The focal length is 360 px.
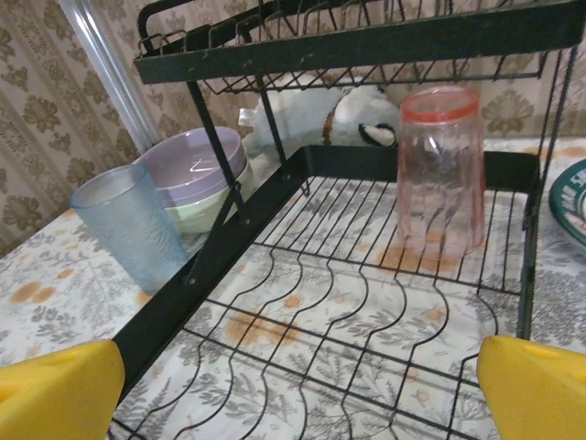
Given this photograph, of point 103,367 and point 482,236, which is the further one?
point 482,236

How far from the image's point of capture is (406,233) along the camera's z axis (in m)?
0.346

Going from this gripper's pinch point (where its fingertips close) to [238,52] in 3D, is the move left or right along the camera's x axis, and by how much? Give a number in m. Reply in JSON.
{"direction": "left", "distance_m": 0.035}

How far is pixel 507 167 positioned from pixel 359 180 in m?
0.175

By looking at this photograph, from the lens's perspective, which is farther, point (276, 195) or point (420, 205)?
point (276, 195)

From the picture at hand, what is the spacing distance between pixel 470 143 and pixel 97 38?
804mm

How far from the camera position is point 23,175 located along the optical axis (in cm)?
67.6

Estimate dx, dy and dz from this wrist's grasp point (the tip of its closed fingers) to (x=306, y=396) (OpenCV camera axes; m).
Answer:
(0.007, 0.108, 0.196)

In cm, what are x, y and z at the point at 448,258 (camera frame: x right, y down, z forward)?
(14.6, 3.8, 34.2)

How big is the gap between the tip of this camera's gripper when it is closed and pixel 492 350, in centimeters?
4.8

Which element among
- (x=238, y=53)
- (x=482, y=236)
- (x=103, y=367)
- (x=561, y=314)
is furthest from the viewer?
(x=482, y=236)

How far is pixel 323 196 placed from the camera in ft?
1.676

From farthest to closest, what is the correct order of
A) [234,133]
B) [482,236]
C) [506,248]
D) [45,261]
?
[45,261] → [234,133] → [506,248] → [482,236]

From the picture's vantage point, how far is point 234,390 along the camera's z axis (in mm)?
309

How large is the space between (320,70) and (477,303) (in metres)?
0.251

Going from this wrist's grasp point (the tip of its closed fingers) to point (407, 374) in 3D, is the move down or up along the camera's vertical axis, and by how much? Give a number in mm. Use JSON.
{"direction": "down", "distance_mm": 88}

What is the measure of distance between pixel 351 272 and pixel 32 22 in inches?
29.85

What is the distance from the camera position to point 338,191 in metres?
0.513

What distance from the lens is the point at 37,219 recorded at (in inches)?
27.75

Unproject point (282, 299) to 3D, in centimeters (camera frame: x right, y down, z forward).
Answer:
(-1.4, 8.4, 37.8)

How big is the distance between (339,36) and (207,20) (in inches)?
22.53

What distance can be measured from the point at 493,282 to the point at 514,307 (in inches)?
1.17

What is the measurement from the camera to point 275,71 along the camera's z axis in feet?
0.670

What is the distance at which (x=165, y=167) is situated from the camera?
1.726 feet

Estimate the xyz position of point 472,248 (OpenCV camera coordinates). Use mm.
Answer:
(168, 27, 336)

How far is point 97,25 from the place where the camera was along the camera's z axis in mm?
742
